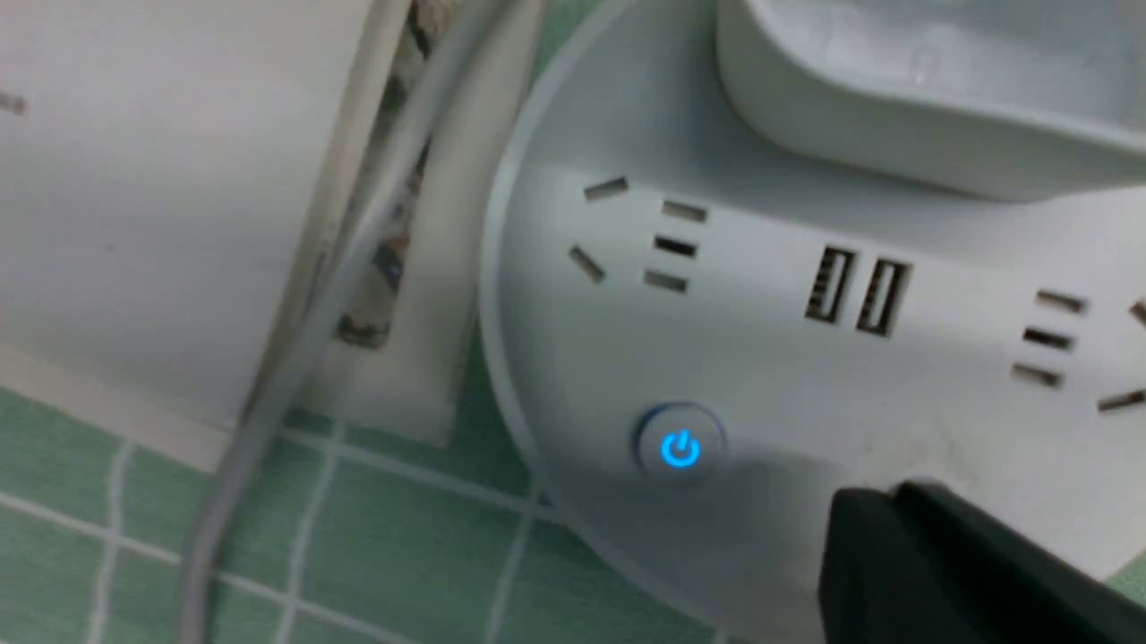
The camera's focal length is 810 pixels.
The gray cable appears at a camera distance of 15.0 cm.
